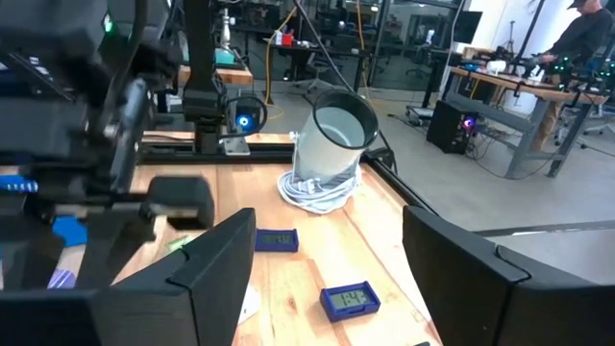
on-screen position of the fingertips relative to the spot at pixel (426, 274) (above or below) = above
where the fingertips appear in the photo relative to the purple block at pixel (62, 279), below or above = above
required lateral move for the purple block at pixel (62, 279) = left
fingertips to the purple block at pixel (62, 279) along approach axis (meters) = 0.162
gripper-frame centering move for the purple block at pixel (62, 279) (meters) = left 0.259 and down 0.159
